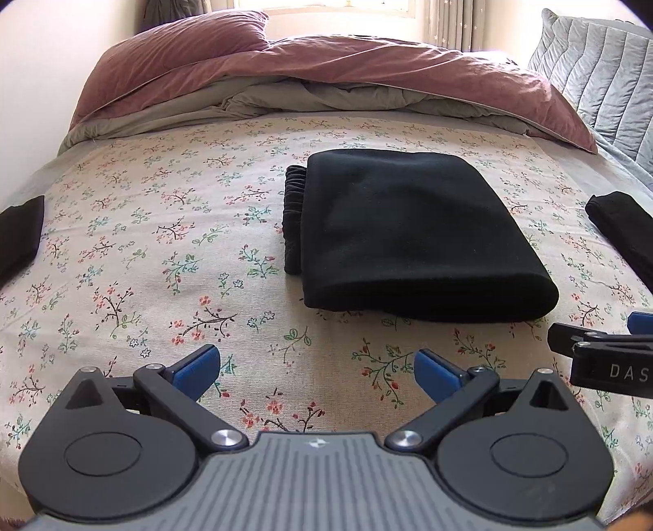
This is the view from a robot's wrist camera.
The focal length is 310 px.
The black pants at pixel (412, 233) is how far from the camera?
[A] 463 millimetres [B] 230 millimetres [C] 115 millimetres [D] 57 millimetres
B
Between the black pants at pixel (412, 233) and the spot at pixel (314, 398), how far is it?
[A] 234 millimetres [B] 89 millimetres [C] 144 millimetres
C
How far from the camera would you say the floral bed at pixel (163, 245) is?
[A] 630 millimetres [B] 311 millimetres [C] 443 millimetres
B
Find the distance between the spot at pixel (531, 382) and the camera.
[A] 105 millimetres [B] 74 millimetres
B
Is the spot at pixel (401, 287) less than 460 millimetres out from the lens?
[A] Yes [B] No
A
